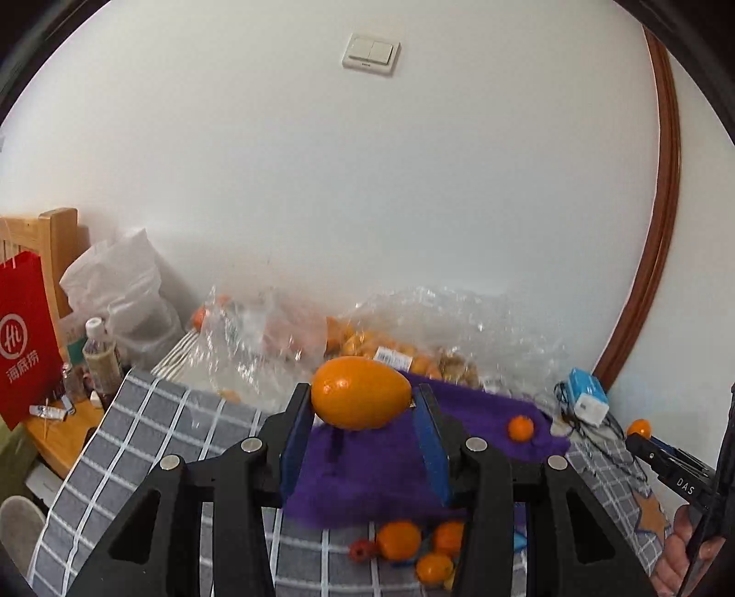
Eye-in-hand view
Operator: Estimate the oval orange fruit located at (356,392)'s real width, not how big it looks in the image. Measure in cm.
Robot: Approximately 3.9 cm.
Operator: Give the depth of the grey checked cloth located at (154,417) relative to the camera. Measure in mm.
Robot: Depth: 223 mm.
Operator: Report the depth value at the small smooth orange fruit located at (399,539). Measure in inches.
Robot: 7.1 in, roughly.
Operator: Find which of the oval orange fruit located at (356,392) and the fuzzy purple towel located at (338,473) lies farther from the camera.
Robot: The fuzzy purple towel lies farther out.
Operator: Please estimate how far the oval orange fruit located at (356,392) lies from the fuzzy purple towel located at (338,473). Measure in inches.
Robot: Somewhere around 6.7 in.
